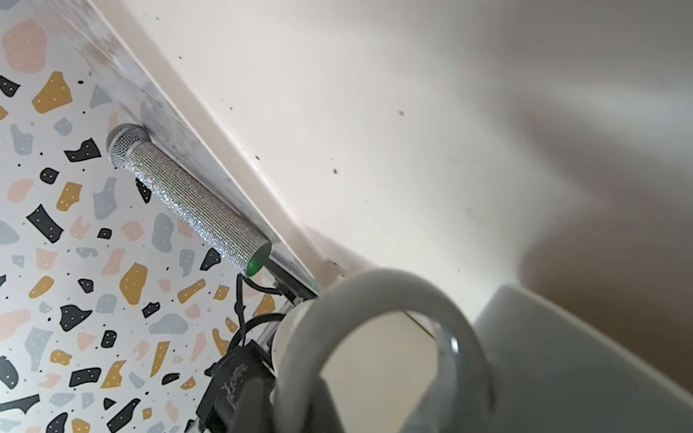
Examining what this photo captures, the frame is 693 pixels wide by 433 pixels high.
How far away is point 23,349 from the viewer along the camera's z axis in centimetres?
65.7

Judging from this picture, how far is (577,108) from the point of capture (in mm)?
71

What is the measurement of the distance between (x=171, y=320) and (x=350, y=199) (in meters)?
0.69

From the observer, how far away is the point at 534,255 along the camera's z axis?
4.59 inches

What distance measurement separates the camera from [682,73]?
0.183 feet

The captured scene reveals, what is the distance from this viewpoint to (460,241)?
138mm

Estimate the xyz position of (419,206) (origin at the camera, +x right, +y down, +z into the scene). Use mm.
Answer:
(19, -4, 137)

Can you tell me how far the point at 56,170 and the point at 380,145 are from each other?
2.073 feet

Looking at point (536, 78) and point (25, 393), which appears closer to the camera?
point (536, 78)

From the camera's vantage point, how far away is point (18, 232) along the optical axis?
0.60 meters

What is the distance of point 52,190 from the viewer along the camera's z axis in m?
0.61

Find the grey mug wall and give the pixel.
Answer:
[609,431]

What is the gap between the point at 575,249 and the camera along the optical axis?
103 mm

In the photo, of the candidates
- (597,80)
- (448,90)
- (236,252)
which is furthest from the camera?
(236,252)

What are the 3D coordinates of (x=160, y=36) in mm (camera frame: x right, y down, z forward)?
(-77, -70, 180)

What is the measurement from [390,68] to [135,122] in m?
0.50

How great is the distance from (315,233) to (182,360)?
0.66m

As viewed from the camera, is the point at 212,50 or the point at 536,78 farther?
the point at 212,50
